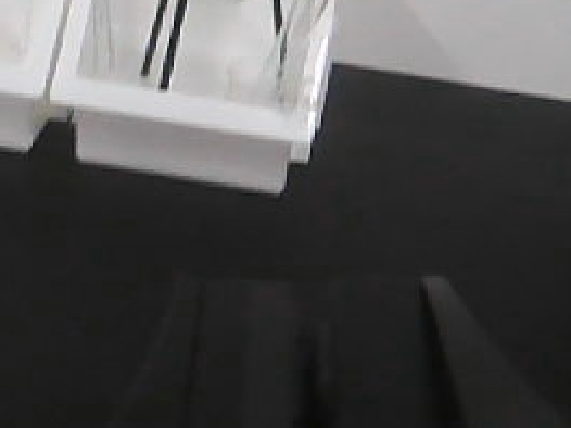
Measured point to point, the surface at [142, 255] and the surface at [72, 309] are six centimetres apart.
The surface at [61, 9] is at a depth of sixty-eight centimetres.
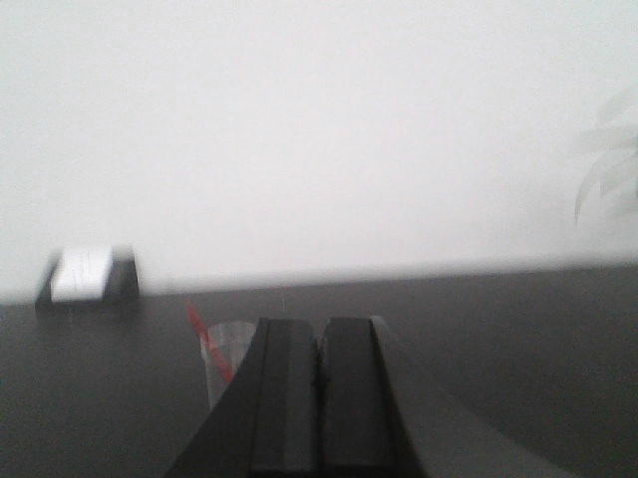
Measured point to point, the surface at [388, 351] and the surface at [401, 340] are fifty-eight centimetres apart.
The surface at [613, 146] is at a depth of eighty-nine centimetres.
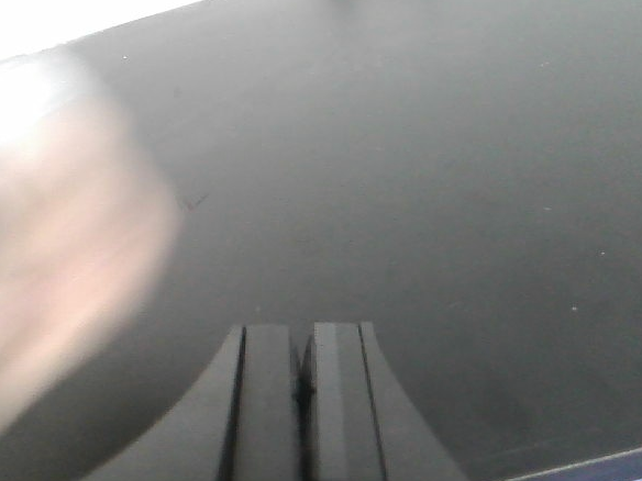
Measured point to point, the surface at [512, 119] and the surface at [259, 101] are twenty-two centimetres apart.
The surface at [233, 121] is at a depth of forty-seven centimetres.
